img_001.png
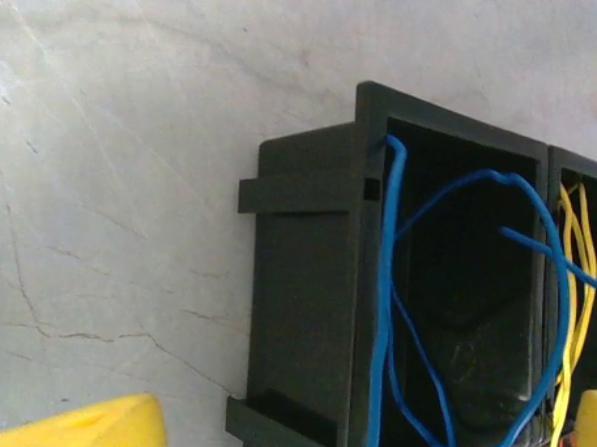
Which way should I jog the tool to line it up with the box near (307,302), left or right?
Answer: left
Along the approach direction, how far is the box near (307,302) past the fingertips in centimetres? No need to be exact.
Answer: 9
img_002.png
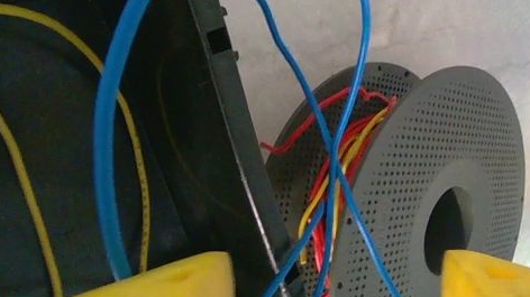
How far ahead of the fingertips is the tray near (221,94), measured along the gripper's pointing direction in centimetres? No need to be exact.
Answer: 5
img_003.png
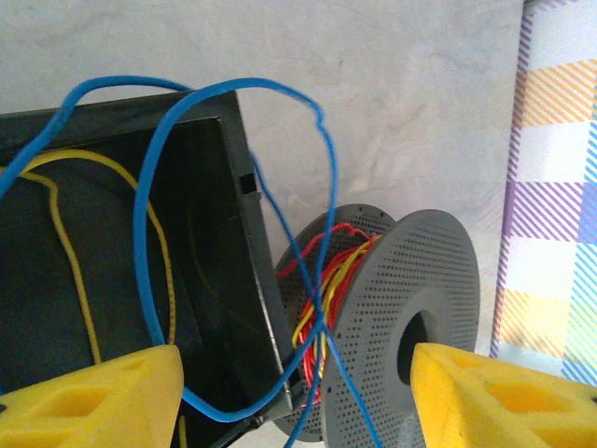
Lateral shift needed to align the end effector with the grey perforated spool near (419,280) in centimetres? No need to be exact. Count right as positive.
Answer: 9
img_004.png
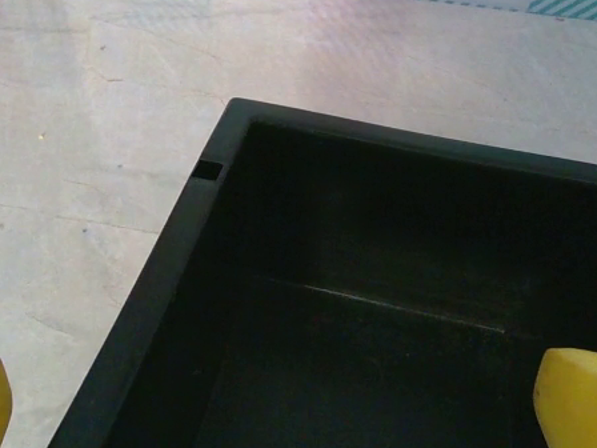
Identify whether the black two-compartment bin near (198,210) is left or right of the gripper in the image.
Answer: left
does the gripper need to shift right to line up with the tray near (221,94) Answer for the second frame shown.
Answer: no
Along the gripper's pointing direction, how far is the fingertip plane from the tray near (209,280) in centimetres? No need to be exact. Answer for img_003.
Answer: 8
